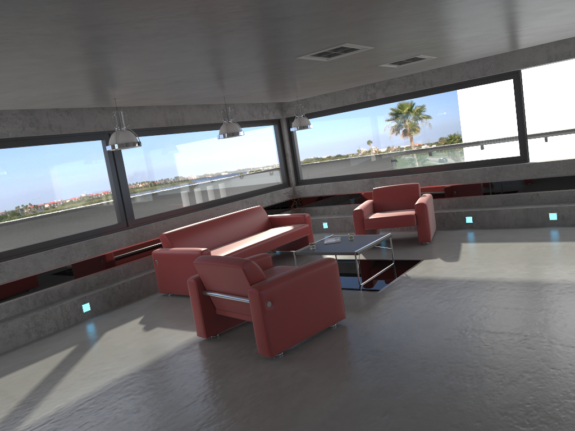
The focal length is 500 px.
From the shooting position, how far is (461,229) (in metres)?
8.42

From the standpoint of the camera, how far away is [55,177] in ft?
22.2

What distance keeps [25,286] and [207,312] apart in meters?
2.78

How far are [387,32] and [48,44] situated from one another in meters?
2.70

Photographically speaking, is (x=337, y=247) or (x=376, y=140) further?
(x=376, y=140)

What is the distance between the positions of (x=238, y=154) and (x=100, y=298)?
4.12 m

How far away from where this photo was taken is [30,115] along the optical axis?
252 inches

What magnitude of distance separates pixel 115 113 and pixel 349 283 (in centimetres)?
344

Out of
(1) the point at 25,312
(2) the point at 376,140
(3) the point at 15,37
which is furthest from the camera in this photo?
(2) the point at 376,140

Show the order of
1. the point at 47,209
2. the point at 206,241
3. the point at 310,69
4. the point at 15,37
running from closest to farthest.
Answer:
the point at 15,37, the point at 310,69, the point at 47,209, the point at 206,241

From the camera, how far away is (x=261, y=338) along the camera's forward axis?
4.30m

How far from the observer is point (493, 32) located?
16.9 feet

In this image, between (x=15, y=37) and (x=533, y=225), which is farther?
(x=533, y=225)

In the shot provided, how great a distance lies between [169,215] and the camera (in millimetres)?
8240

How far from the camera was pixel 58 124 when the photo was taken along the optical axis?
21.9 ft

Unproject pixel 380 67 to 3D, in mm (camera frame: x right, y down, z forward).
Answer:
(1200, -1918, 6430)

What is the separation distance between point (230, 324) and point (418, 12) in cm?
343

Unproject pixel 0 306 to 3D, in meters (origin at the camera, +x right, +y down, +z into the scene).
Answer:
(-3.47, 1.10, 6.01)

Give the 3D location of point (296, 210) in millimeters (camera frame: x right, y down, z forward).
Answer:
(191, -105, 10928)

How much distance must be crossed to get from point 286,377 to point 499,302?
229 cm

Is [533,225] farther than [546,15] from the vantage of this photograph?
Yes

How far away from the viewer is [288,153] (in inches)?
425

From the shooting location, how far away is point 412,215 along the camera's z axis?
7.65m
